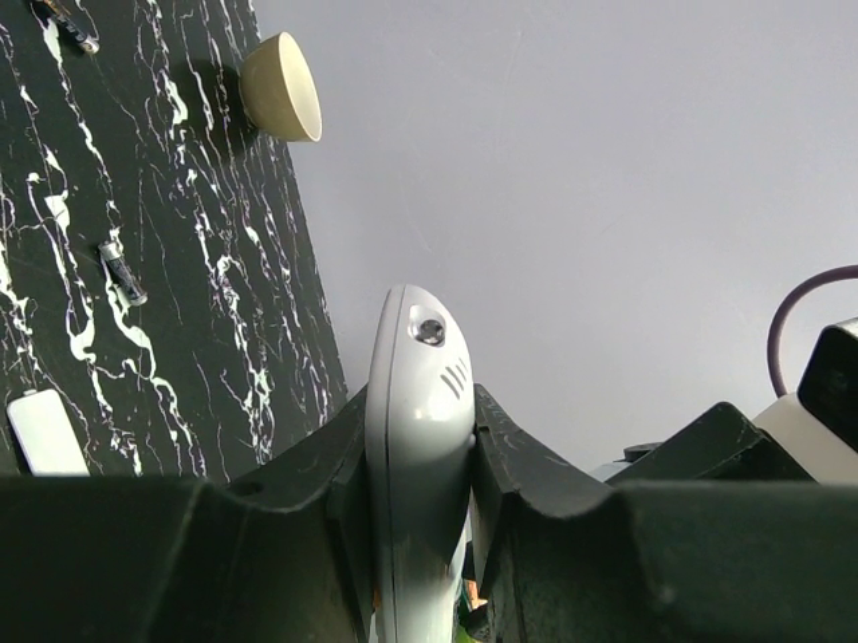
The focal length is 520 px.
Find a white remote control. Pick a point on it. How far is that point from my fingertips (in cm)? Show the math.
Where the fingertips would meet: at (424, 394), depth ~ 14.9 cm
White remote control: at (43, 429), depth ~ 25.1 cm
Forward = object depth - fingertip depth = 25.1 - 14.9 = 10.2 cm
Right of the fingertips ~ -18.6 cm
Down from the fingertips ~ 3.1 cm
Distance = sqrt(forward**2 + right**2 + down**2) = sqrt(10.2**2 + (-18.6)**2 + 3.1**2) = 21.4 cm
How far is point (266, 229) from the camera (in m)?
0.567
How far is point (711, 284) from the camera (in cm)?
73.8
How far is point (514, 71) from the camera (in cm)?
70.7
